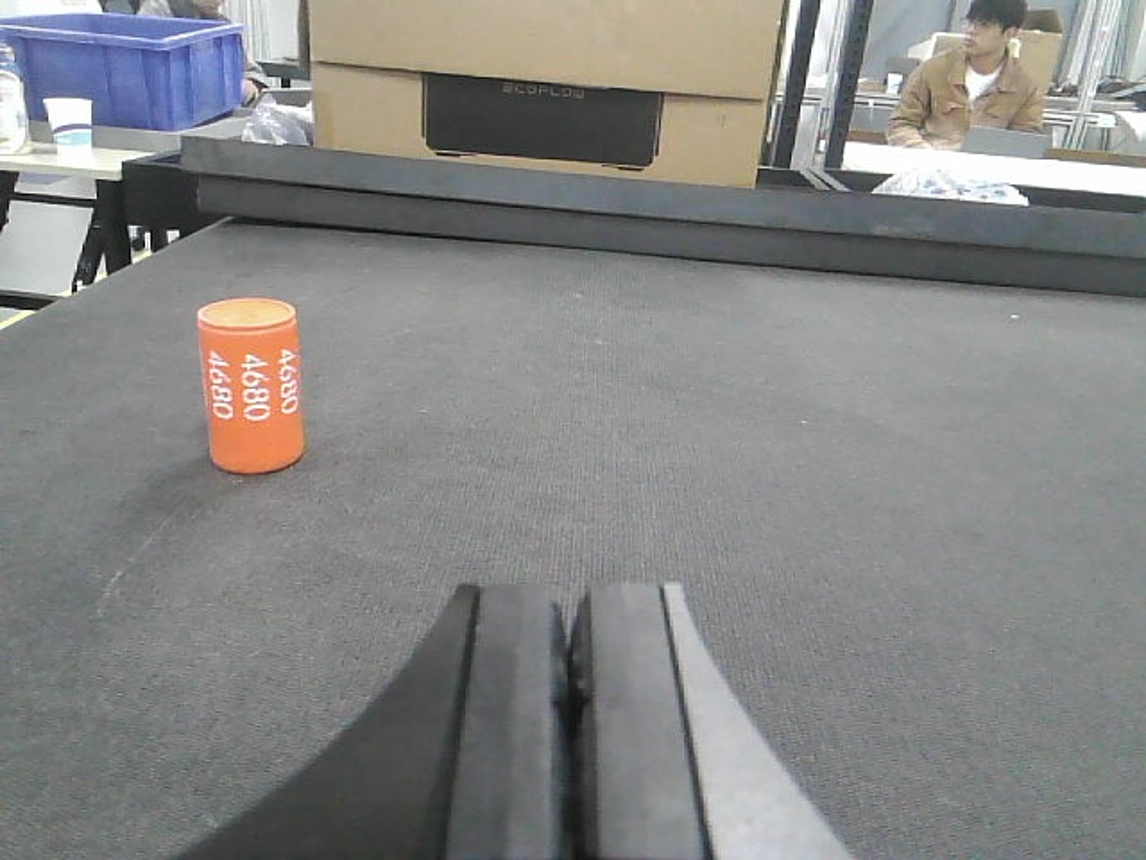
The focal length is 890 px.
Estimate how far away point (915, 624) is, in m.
0.38
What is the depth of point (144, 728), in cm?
29.5
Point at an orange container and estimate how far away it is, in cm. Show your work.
Location: (248, 335)
Edge pixels: (245, 297), (261, 472)
Size in the image = √((261 − 245)² + (472 − 297)²) = 176 px
Physical size ≈ 9.0 cm
Depth = focal length × physical size / size in the image = 890 × 9.0 / 176 = 45.5 cm
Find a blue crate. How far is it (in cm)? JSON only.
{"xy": [153, 72], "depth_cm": 142.9}
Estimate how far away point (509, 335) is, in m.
0.67
